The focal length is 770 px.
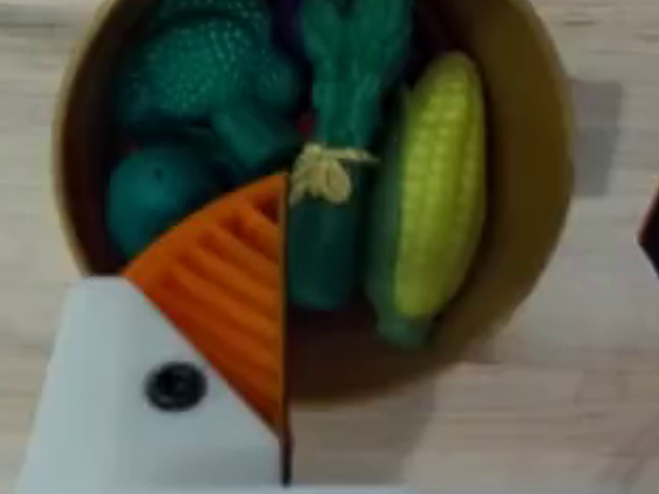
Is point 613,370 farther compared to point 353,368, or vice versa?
point 613,370

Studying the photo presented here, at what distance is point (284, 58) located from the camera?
241 millimetres

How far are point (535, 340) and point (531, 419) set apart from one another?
0.035 metres

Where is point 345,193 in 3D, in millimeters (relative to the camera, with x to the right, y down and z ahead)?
(5, -17, 243)

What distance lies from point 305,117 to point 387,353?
8.2 centimetres

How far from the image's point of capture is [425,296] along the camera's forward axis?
9.79 inches

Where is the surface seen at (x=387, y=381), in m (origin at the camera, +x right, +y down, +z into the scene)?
(0.018, 0.042, 0.245)

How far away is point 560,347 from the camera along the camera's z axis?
0.332 m

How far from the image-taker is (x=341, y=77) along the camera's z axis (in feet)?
0.788

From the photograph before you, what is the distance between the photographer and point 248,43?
0.233m

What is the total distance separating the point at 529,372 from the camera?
0.332 meters

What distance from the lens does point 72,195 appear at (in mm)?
217

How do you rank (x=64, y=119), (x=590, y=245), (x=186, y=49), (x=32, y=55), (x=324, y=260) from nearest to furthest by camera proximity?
(x=64, y=119), (x=186, y=49), (x=324, y=260), (x=32, y=55), (x=590, y=245)

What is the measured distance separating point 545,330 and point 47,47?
230mm

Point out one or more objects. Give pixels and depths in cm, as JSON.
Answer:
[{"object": "corn cob", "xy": [434, 184], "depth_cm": 24.4}, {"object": "dark green asparagus-like vegetable", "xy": [341, 112], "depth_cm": 24.1}]

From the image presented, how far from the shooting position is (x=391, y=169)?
0.817ft

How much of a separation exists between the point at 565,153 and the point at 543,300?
0.115 m

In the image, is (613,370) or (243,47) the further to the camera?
(613,370)
